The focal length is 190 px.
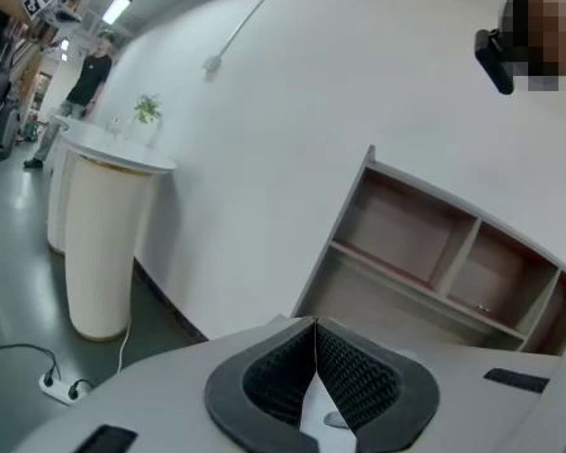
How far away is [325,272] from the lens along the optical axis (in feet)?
1.917

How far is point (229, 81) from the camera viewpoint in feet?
2.677

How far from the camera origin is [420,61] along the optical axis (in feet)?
1.488

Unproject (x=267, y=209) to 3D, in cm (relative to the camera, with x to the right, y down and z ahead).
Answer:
(-5.8, -6.2, 69.1)

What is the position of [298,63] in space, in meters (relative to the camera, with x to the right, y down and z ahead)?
(0.047, -0.686, 0.659)

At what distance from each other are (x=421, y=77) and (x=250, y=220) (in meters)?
0.820

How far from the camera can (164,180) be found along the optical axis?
0.978 metres

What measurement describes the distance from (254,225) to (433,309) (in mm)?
663

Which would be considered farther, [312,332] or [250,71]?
[250,71]

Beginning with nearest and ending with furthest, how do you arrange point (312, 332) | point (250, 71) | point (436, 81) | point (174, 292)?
point (312, 332) < point (436, 81) < point (250, 71) < point (174, 292)

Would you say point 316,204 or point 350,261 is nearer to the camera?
point 350,261

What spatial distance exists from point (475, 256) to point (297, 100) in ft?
2.670

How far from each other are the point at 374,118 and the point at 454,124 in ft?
0.880

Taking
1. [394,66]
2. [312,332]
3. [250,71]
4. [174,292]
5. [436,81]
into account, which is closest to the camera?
[312,332]

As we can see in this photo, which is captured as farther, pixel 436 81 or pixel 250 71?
pixel 250 71

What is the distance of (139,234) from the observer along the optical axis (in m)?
1.086

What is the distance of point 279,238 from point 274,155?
0.308 meters

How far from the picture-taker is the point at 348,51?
0.570 m

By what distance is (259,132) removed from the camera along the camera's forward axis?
0.719 metres

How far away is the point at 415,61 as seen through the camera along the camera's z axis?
0.462m

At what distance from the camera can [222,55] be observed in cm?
86.3

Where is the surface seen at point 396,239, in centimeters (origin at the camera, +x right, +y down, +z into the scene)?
(33.1, 4.0, 50.0)

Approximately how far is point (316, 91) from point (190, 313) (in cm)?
112.5
